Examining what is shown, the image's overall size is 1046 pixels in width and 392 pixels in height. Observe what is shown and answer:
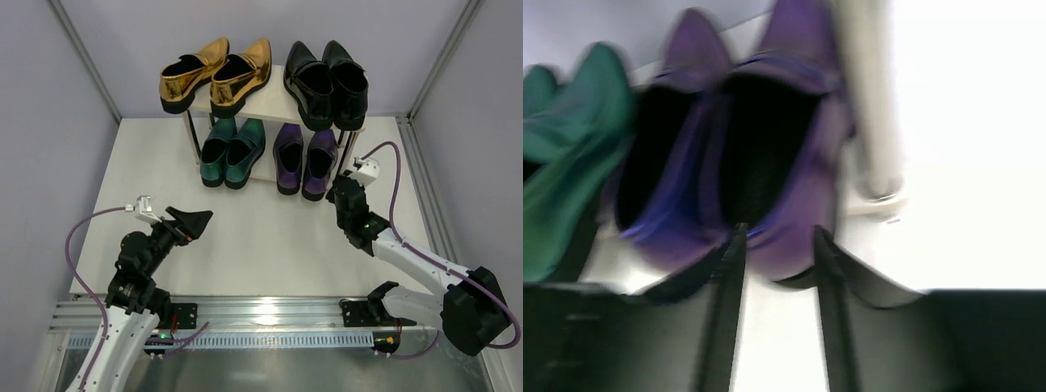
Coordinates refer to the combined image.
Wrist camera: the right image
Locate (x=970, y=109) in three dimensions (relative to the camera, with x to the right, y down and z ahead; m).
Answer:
(0.195, -0.090, 0.334)

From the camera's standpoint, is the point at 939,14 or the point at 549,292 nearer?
the point at 549,292

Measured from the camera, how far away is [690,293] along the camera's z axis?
75 mm

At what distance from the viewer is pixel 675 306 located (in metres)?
0.055

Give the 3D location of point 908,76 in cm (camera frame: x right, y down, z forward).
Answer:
(14.3, -13.9, 37.1)

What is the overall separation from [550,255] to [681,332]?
0.310 metres

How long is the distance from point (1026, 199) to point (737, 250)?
0.290m

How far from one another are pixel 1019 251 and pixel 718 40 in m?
0.354

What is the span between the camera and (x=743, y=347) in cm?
30.8

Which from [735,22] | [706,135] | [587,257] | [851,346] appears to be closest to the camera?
[851,346]

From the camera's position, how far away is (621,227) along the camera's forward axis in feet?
0.649

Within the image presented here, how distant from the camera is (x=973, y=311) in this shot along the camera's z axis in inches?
1.27

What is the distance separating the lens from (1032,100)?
1.045ft

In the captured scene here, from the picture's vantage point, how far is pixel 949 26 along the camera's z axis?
0.383m

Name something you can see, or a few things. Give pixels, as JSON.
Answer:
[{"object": "metal shelf post", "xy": [866, 106]}]

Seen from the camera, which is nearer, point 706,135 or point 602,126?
point 706,135

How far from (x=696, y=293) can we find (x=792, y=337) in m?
0.251

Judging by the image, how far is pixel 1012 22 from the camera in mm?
361
